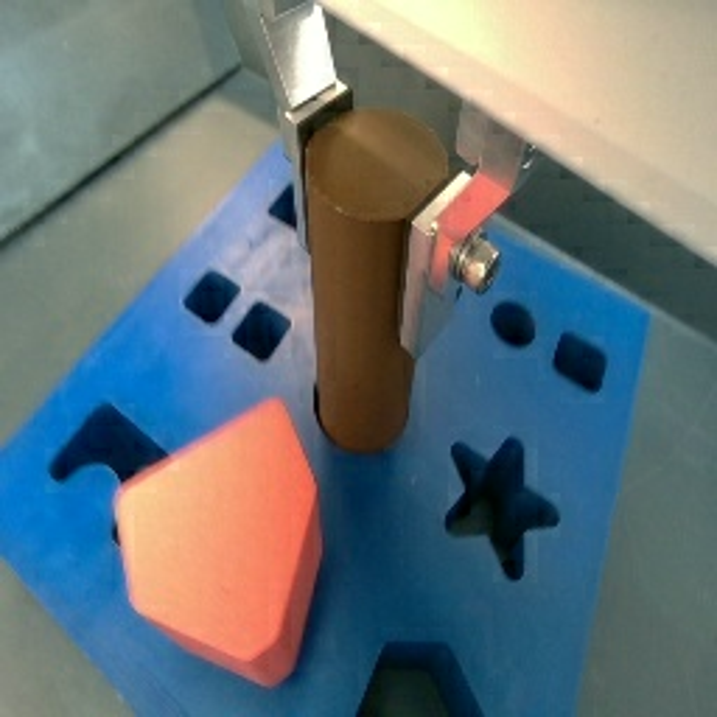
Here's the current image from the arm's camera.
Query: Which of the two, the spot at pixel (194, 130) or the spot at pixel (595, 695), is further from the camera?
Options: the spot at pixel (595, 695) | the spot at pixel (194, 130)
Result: the spot at pixel (194, 130)
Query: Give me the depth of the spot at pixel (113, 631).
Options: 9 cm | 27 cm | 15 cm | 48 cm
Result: 15 cm
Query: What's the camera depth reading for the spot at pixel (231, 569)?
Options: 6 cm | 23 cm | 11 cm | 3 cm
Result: 11 cm
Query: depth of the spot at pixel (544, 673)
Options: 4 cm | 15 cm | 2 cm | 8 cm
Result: 15 cm
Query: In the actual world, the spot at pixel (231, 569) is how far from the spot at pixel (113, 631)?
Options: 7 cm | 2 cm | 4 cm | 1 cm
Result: 7 cm
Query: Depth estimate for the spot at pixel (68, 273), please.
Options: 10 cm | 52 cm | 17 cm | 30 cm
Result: 30 cm
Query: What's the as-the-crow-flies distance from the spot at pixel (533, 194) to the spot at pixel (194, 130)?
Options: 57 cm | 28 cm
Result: 28 cm
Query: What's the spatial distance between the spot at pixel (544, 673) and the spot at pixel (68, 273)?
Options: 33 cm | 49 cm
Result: 33 cm
